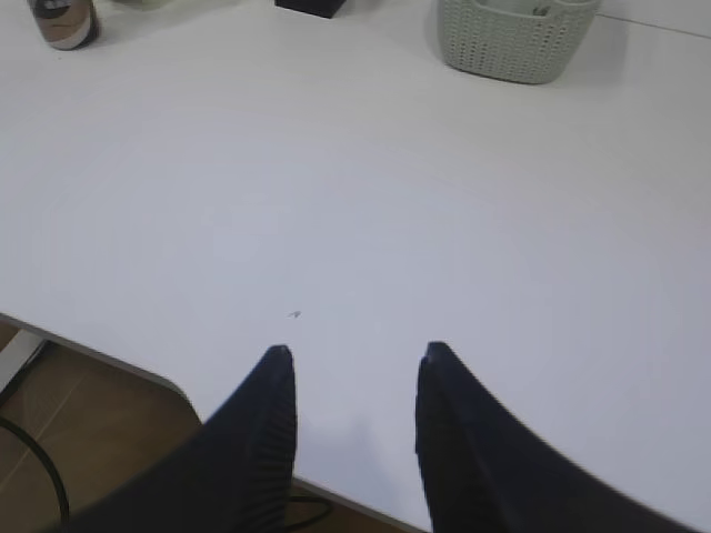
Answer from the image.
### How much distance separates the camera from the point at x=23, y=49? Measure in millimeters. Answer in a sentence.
Relative to the camera, the point at x=23, y=49 sits at a depth of 571 mm.

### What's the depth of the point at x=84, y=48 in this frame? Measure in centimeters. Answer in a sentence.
The distance from the camera to the point at x=84, y=48 is 57.4 cm.

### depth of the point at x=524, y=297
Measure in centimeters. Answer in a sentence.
The distance from the camera to the point at x=524, y=297 is 39.0 cm.

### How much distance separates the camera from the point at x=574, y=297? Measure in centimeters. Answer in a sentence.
The point at x=574, y=297 is at a depth of 39.1 cm.

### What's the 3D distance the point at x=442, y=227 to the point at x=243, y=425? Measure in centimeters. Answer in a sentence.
From the point at x=442, y=227 to the point at x=243, y=425 it is 35.9 cm.

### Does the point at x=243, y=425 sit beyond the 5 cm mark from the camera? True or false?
true

